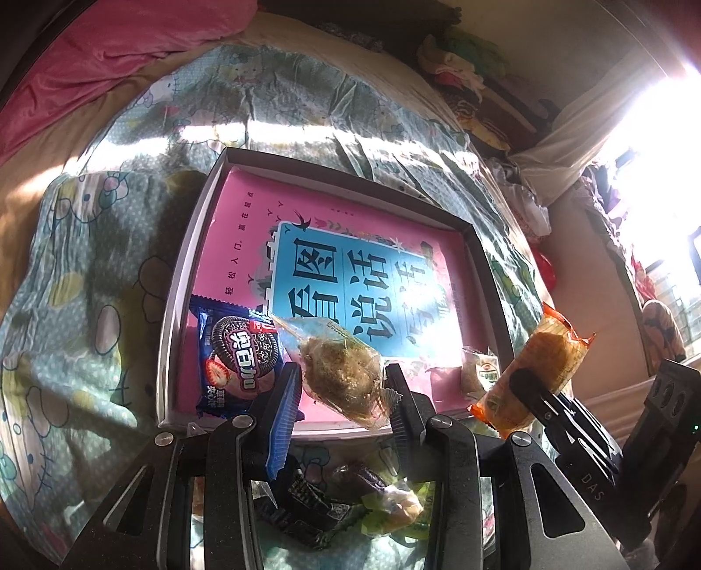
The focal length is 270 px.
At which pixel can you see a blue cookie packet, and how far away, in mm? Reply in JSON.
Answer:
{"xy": [237, 355], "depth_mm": 139}

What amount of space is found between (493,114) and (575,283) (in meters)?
1.106

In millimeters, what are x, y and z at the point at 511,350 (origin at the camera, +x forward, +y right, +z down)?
(241, 174, 52)

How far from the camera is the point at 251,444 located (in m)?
0.070

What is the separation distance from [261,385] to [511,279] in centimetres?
35.0

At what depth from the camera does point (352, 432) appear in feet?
0.490

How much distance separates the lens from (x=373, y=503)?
14.1 cm

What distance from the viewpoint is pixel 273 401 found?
0.286ft

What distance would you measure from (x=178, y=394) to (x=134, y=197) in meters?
0.155

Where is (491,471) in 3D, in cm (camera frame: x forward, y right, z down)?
(6.0, 4.4, 5.1)

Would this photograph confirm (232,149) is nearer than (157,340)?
No

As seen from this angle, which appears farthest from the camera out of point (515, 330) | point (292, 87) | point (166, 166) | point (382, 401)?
point (292, 87)

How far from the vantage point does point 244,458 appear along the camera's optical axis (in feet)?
0.211

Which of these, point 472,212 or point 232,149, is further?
point 472,212

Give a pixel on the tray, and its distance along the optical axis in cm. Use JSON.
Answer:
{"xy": [183, 280], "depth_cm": 15.2}

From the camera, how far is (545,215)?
1.105 m

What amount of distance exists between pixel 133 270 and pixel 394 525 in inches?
9.95

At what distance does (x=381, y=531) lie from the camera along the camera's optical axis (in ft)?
0.440

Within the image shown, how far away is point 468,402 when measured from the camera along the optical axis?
21.6 cm
